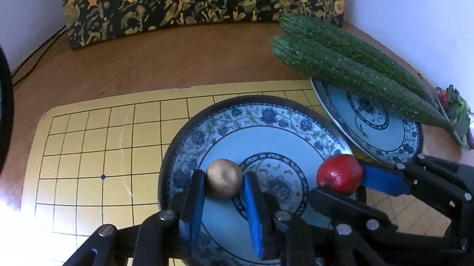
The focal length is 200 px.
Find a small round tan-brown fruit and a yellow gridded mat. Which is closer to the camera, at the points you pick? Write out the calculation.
Small round tan-brown fruit: at (224, 177), depth ≈ 11.0 cm
Yellow gridded mat: at (82, 147), depth ≈ 13.5 cm
Comparison: 11.0 < 13.5
Answer: small round tan-brown fruit
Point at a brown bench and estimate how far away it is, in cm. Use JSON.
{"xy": [165, 64], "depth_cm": 20.4}
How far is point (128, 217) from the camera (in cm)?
11.1
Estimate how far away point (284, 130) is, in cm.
15.6
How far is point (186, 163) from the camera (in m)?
0.13
